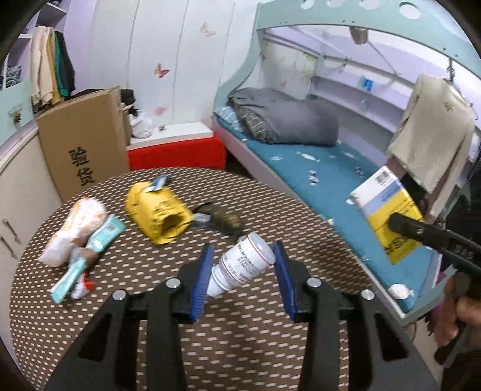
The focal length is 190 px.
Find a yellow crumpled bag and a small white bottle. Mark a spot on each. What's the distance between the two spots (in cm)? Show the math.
Yellow crumpled bag: pixel (159, 213), depth: about 20.7 cm
Small white bottle: pixel (243, 265), depth: about 10.2 cm
Gap in the image plane: about 10.2 cm
Depth gap = 20.7 - 10.2 = 10.5 cm
Straight-line distance = sqrt(gap in the image plane^2 + depth gap^2) = sqrt(10.2^2 + 10.5^2) = 14.6 cm
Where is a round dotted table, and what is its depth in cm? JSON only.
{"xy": [240, 346], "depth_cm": 14.2}
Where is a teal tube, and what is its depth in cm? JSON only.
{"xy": [90, 253], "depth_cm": 16.2}
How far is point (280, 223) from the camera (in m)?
0.28
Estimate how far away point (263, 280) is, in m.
0.20
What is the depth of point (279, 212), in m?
0.30
